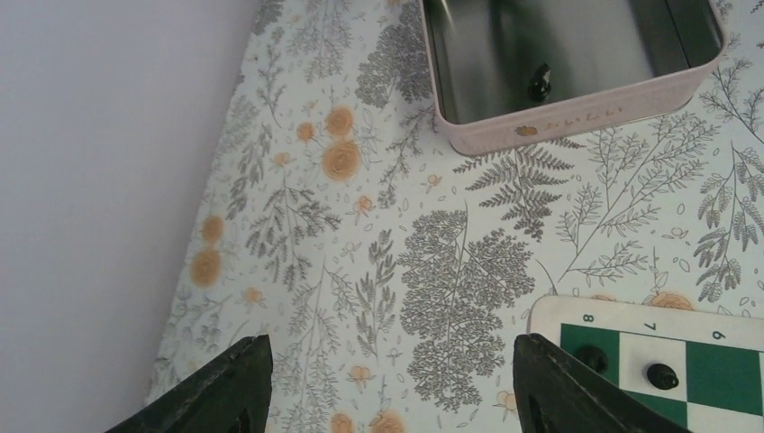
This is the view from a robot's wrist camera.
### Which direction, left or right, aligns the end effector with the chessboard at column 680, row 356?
right

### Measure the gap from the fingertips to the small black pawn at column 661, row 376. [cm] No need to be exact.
23 cm

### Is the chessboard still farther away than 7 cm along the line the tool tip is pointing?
yep

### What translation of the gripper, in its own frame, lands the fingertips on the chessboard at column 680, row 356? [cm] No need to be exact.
19 cm right, 12 cm down and 12 cm forward

